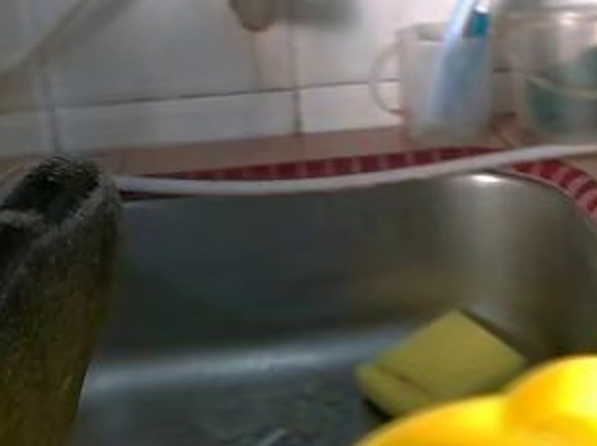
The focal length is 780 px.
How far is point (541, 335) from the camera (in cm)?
53.6
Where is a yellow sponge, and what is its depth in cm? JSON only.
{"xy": [447, 360], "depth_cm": 54.0}
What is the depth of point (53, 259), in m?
0.08
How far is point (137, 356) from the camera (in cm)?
56.4
